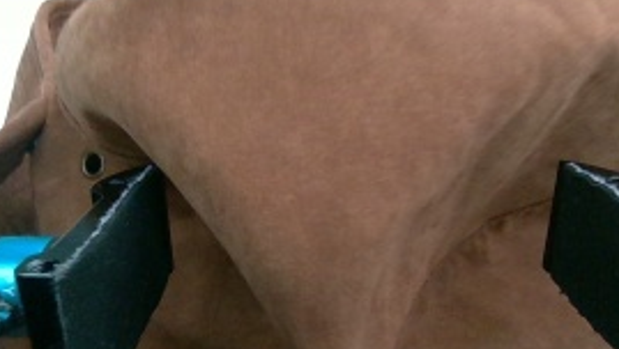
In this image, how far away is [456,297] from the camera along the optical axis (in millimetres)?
112

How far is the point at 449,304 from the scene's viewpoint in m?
0.111

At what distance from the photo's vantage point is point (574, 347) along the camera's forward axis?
0.113 m

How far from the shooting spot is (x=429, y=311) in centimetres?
11.0

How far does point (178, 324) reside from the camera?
0.114m

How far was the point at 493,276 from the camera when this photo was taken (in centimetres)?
11.3

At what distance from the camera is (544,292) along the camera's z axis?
10.6 centimetres

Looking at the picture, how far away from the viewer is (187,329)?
116 millimetres
